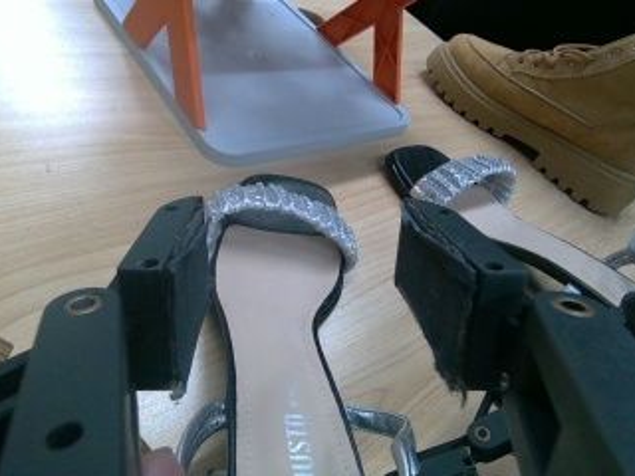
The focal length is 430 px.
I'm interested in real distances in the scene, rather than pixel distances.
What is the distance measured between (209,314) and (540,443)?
0.190 metres

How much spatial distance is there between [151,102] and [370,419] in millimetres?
279

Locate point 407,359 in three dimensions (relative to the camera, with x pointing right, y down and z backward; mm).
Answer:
(54, 74, -268)

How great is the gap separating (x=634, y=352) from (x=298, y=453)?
0.400ft

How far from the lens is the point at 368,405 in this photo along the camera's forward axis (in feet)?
0.780

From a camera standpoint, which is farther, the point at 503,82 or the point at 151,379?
the point at 503,82

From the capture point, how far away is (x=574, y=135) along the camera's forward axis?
476 mm

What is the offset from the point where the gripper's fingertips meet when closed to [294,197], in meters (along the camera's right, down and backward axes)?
(-0.008, -0.019, -0.144)

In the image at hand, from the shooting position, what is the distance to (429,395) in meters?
0.258

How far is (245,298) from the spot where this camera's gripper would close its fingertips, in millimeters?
122

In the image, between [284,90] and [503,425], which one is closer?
[503,425]

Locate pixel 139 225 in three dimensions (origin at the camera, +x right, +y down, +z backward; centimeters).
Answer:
(-10.7, -0.8, -25.1)

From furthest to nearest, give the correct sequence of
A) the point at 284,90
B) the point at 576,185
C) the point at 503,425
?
1. the point at 576,185
2. the point at 284,90
3. the point at 503,425

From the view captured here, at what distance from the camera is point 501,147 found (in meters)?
0.521

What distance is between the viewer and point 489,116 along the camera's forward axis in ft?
1.698

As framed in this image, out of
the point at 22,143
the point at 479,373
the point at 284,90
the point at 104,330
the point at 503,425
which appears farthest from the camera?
the point at 284,90

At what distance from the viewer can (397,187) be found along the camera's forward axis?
0.373 meters

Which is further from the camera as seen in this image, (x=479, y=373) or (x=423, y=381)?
(x=423, y=381)

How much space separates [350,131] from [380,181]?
55 millimetres

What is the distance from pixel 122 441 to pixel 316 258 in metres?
0.224

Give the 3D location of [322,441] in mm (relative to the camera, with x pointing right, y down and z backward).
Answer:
(2, 78, -166)

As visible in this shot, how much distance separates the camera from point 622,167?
46.8 centimetres

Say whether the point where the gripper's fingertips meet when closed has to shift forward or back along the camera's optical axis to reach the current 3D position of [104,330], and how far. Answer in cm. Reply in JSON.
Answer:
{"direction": "back", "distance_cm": 4.3}

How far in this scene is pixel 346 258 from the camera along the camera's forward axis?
0.273m

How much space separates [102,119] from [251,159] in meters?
0.110

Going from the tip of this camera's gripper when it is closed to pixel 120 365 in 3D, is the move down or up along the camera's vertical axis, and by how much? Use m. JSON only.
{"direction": "down", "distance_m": 0.023}

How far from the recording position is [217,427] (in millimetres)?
158
